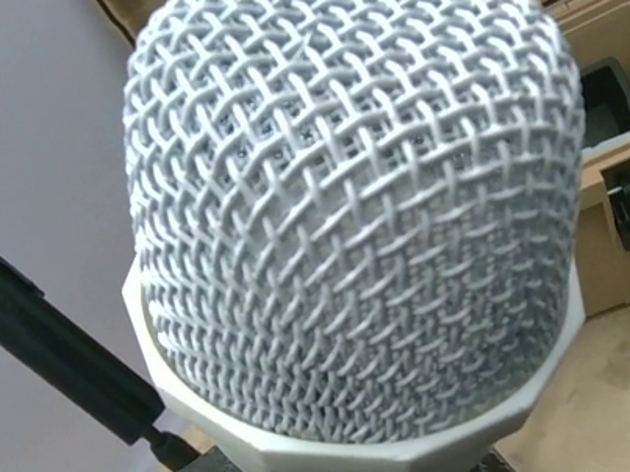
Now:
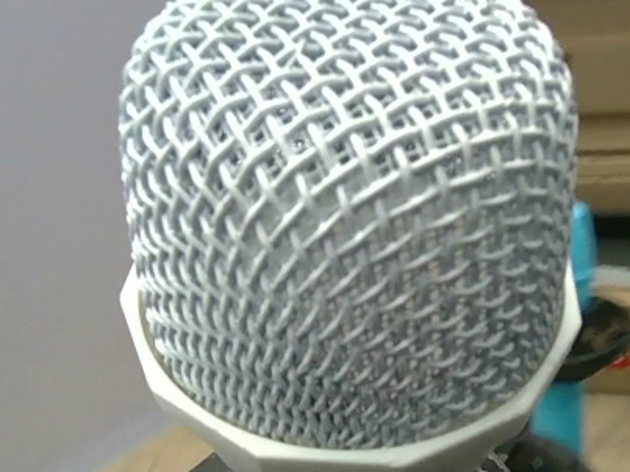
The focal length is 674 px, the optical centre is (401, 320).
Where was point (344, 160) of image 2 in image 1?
moved
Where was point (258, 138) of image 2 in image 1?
moved
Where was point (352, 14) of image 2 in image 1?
moved
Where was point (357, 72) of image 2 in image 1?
moved
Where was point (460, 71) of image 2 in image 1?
moved
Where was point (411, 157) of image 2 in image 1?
moved
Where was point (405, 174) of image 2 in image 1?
moved
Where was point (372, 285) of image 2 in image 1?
moved
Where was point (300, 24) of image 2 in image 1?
moved
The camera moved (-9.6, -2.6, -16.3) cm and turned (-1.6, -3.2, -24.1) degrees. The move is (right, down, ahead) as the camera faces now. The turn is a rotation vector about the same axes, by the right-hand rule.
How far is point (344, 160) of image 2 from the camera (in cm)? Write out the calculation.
Same point in image 1: it moved, so can't triangulate
Estimated depth ≈ 6.5 cm
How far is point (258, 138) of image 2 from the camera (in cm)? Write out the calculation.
Same point in image 1: it moved, so can't triangulate
Estimated depth ≈ 6.5 cm
